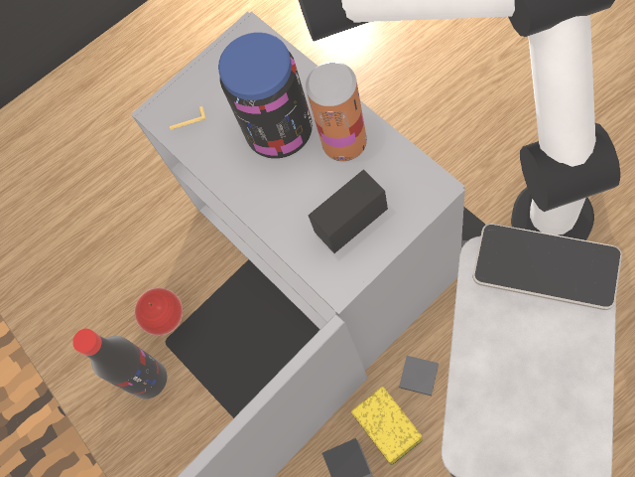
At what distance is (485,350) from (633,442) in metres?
0.323

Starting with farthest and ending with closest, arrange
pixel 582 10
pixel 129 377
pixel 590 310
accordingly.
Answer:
1. pixel 129 377
2. pixel 590 310
3. pixel 582 10

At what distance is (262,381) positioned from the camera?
117.7 cm

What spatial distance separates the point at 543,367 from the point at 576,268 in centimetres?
11.9

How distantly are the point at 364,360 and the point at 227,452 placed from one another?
299 mm

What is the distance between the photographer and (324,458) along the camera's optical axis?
1.078m

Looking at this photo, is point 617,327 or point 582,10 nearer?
point 582,10

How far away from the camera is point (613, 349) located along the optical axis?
2.912 feet

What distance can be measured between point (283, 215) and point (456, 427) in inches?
11.98

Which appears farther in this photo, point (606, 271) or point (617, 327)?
point (617, 327)

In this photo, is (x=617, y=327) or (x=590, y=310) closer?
(x=590, y=310)

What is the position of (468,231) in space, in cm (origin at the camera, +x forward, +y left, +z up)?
(121.5, -22.6, 1.1)

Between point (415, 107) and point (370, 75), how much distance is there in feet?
0.319

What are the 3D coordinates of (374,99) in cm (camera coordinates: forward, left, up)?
(132.1, -9.3, 22.5)

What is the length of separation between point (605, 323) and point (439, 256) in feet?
0.733

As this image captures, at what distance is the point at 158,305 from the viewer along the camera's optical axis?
1.173m

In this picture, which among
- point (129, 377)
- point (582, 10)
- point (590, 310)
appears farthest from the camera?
point (129, 377)

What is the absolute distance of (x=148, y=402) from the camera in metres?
1.191

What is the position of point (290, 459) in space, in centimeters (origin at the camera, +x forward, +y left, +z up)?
(112.9, 3.8, -30.6)

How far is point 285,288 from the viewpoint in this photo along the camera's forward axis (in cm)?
121.8

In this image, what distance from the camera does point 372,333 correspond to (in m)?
1.049

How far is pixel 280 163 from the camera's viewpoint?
0.960m

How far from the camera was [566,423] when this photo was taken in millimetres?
867
